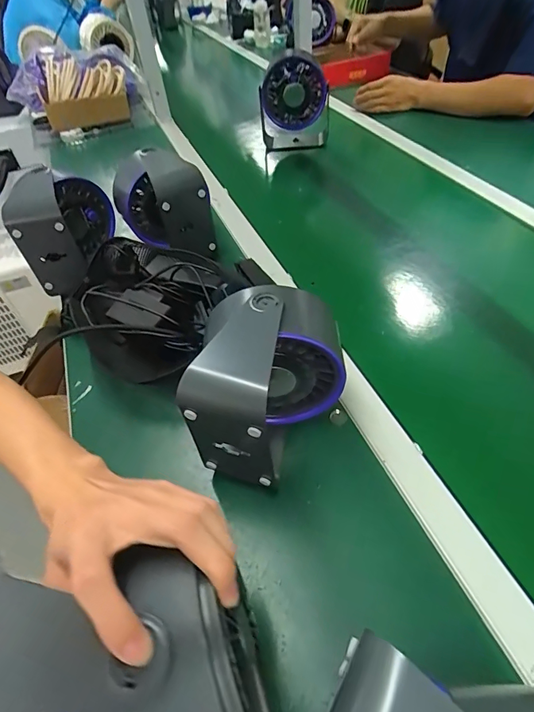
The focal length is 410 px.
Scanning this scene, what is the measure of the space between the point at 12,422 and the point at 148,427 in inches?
6.83

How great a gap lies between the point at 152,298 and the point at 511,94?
1098 millimetres

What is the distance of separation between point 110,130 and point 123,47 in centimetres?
40.0

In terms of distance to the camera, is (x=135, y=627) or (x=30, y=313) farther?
(x=30, y=313)

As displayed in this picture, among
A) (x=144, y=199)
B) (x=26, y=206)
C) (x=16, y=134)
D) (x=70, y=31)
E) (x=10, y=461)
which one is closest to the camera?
(x=10, y=461)

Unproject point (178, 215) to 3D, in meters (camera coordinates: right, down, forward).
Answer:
(-0.144, -0.228, 0.660)

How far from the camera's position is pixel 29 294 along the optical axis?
1.266 meters

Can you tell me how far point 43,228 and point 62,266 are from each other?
0.059 m

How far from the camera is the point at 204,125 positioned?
195.9 centimetres

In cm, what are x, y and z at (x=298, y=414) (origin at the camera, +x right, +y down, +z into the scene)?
(3.3, 6.1, 42.7)

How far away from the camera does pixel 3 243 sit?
131.1cm

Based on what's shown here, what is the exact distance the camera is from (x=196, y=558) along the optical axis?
8.23 inches

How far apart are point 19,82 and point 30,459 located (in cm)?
130.5

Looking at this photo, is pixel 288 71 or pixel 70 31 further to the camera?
pixel 70 31

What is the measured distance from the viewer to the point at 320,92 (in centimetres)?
88.1

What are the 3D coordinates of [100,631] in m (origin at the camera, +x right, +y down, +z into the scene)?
(-0.073, 0.120, 0.177)

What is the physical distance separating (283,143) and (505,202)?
0.541 m

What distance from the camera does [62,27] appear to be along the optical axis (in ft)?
4.712

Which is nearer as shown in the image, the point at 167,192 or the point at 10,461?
the point at 10,461

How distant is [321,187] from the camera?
940 millimetres

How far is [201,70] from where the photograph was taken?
2181 millimetres

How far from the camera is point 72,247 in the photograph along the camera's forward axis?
1.854 feet

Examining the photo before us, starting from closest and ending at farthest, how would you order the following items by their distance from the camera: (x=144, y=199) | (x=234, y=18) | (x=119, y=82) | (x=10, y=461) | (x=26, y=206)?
(x=10, y=461) → (x=26, y=206) → (x=144, y=199) → (x=119, y=82) → (x=234, y=18)
